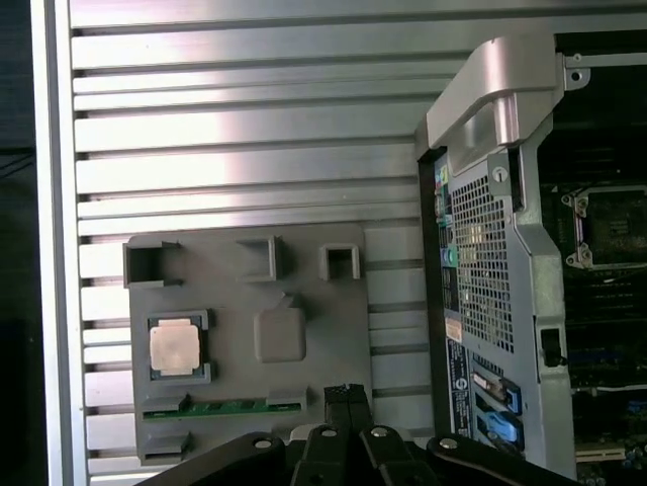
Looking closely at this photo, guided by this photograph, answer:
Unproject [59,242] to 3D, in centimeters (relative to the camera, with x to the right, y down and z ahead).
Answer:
(-24.9, -0.4, 37.8)

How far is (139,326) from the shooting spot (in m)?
0.367

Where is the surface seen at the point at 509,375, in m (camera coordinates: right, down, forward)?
(0.115, 0.078, 0.244)

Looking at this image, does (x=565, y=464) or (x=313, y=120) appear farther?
(x=313, y=120)

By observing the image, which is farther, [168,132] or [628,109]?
[168,132]

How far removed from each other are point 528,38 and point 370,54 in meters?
0.199

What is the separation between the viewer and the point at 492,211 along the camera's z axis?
0.252m

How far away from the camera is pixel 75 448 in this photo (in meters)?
0.370

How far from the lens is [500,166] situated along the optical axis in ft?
0.745

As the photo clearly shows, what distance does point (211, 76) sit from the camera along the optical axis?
38.2 cm

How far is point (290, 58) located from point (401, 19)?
0.115 meters

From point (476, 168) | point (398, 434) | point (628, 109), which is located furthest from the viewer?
point (628, 109)

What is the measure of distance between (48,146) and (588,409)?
0.556 metres

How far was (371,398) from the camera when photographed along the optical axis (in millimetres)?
372

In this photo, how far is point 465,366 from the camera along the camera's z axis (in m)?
0.361

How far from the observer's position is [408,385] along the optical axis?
376mm

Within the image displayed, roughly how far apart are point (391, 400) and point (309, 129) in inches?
10.53

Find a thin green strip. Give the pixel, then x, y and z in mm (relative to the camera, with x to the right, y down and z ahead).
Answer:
(228, 406), at (-82, 141, 355)
